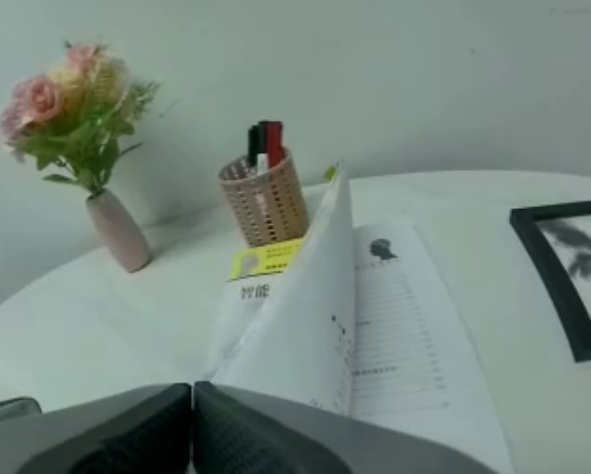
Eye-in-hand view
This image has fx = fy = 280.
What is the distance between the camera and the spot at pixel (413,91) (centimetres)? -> around 39.2 cm
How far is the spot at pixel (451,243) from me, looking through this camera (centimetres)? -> around 28.1 cm
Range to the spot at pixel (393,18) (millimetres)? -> around 340 mm
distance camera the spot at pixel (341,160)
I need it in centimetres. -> around 44.2 cm
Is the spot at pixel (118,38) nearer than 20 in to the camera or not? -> yep
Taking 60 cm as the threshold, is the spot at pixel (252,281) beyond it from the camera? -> nope
